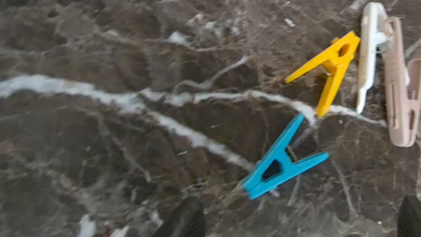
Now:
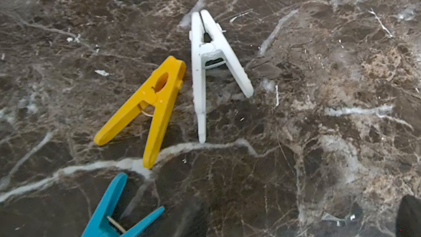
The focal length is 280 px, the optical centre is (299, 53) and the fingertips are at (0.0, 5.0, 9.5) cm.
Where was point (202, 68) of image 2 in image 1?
[374, 52]
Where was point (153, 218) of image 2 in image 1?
[320, 160]
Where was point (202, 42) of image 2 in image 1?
[376, 30]
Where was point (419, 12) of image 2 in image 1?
out of view
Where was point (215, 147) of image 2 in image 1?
[364, 119]
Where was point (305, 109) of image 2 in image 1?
out of view
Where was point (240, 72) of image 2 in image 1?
[403, 67]
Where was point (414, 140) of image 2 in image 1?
out of view
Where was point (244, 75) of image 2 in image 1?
[405, 71]
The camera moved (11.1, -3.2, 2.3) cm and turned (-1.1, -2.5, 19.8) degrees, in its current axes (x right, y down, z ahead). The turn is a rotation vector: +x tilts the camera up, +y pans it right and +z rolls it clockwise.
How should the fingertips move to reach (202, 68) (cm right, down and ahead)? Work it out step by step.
Match in image 1: (374, 52)
Lens distortion: small
Corrected for the turn = (374, 52) rotated by (1.1, 2.5, -19.8) degrees = (381, 19)
Disparity in x = 381 - 202 = 179 px
Pixels from centre = 381 - 299 = 82 px
Depth = (focal length × move right - pixels from centre × move ahead) / disparity = (280 × 11.1 - 82 × 2.3) / 179 = (3108 - 188.6) / 179 = 2919.4 / 179 = 16.3 cm
Right of the camera = (x - centre x) × depth / focal length = (202 - 299) × 16.3 / 280 = -5.6 cm
Down from the camera = (y - centre y) × depth / focal length = (68 - 53) × 16.3 / 280 = 0.9 cm
Offset = (right, down, depth) - fingertips = (-5.6, 0.9, 16.3) - (0.0, 5.0, 9.5) = (-5.6, -4.1, 6.8) cm
Between the fingers? no
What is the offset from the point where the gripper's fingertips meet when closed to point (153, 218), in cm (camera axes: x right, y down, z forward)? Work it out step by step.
Match in image 1: (320, 160)
Lens distortion: small
Corrected for the turn = (320, 160) rotated by (1.1, 2.5, -19.8) degrees = (366, 139)
Disparity in x = 366 - 153 = 213 px
Pixels from centre = 366 - 299 = 67 px
Depth = (focal length × move right - pixels from centre × move ahead) / disparity = (280 × 11.1 - 67 × 2.3) / 213 = (3108 - 154.1) / 213 = 2953.9 / 213 = 13.9 cm
Right of the camera ≈ -7.3 cm
Down from the camera ≈ 7.7 cm
Offset = (right, down, depth) - fingertips = (-7.3, 7.7, 13.9) - (0.0, 5.0, 9.5) = (-7.3, 2.7, 4.4) cm
Between the fingers? no
